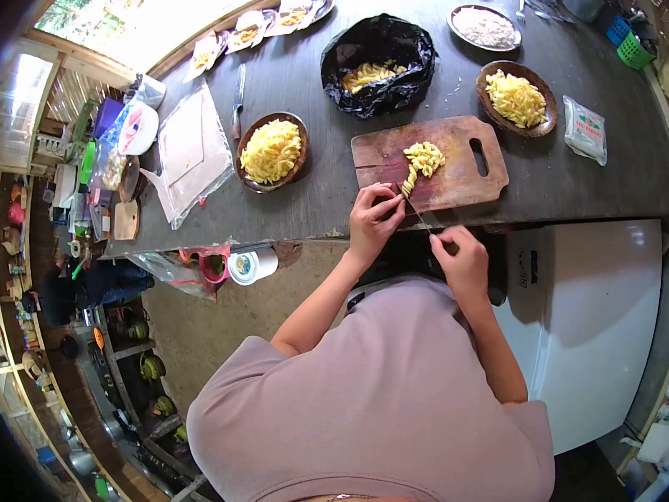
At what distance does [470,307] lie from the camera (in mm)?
353

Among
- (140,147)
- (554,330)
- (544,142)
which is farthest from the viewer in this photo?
(140,147)

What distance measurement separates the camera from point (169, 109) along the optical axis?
72.7 cm

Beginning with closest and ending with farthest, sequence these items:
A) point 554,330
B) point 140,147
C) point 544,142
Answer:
point 544,142 → point 554,330 → point 140,147

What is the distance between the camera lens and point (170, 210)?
0.700 metres

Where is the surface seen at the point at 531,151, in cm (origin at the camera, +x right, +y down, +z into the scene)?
(40.4, -20.5, 38.3)

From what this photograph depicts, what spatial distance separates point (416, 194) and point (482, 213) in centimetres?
13.9

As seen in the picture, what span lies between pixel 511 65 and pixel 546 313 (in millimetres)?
618

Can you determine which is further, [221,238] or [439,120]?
[221,238]

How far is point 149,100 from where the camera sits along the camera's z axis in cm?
70.5

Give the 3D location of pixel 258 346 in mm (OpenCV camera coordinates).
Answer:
(-117, 144, 359)

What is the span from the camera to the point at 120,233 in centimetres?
80.8

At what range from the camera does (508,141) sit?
39.8 cm

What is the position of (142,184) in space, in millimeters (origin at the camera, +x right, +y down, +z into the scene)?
(-722, -237, 737)

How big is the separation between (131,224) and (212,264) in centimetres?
82.7

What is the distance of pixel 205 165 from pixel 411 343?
26.77 inches

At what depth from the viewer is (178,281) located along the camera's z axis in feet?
4.491

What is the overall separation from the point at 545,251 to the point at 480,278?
358 mm

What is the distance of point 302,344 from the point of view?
45.9cm

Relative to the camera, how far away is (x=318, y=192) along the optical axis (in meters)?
0.532

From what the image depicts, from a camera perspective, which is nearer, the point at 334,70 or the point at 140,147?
the point at 334,70

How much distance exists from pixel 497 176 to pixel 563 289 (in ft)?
1.126
